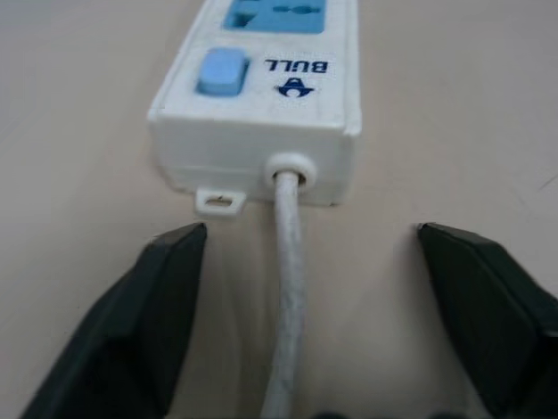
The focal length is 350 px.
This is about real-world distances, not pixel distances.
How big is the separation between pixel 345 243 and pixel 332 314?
0.022 m

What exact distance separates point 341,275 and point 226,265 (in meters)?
0.034

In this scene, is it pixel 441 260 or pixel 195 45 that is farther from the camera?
pixel 195 45

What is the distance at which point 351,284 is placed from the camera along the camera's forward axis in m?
0.099

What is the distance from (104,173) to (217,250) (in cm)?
5.4

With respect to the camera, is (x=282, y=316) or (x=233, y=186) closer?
(x=282, y=316)

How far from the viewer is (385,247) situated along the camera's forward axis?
4.22 inches

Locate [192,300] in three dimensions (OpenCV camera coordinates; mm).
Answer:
(-22, 23, 88)

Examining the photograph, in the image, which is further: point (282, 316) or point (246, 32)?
point (246, 32)

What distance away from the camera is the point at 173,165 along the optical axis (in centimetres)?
10.8

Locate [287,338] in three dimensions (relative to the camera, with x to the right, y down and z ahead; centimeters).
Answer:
(0.2, 2.9, 8.0)

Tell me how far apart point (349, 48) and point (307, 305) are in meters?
0.084

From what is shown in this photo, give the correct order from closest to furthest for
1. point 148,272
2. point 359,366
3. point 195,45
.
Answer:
point 148,272
point 359,366
point 195,45

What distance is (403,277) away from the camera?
0.334 feet

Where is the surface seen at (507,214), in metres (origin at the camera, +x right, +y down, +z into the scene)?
(0.074, 0.002, 0.112)

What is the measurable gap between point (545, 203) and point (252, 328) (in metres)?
0.102

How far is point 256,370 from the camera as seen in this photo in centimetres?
8.7

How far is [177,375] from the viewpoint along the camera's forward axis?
0.249 feet

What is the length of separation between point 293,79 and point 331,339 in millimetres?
75

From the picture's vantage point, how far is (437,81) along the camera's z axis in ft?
0.485

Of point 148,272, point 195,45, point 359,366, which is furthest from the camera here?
point 195,45

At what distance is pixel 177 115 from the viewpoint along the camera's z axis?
96 millimetres

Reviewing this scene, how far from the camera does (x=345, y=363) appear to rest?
0.290 feet
